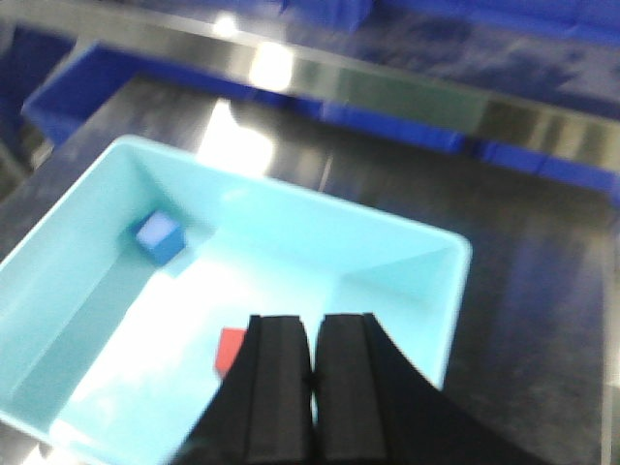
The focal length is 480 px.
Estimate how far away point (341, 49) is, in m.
0.562
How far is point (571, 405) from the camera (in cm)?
40.1
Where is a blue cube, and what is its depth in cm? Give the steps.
Location: (158, 236)
Opposite edges: (147, 219), (175, 255)
Apparent size = √((175 − 147)² + (255 − 219)²) = 46 px
Actual size ≈ 4.5 cm
Depth = focal length × actual size ÷ apparent size = 480 × 4.5 ÷ 46 = 47.0 cm
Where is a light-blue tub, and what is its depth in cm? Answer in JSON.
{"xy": [426, 242], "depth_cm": 38.3}
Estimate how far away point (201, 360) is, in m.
0.418
